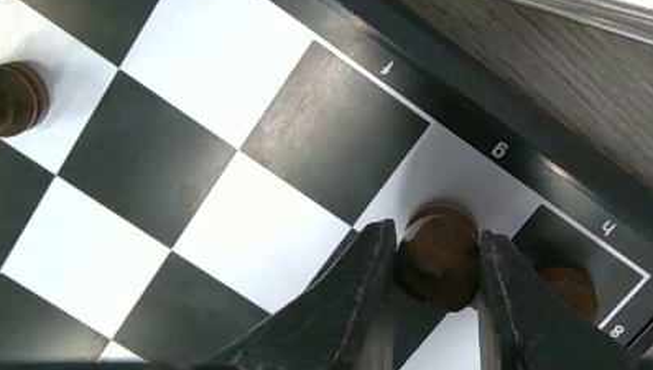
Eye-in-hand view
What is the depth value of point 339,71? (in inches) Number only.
6.2

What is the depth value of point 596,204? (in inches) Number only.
6.2

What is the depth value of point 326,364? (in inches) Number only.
3.4

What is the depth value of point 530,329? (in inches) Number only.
3.5

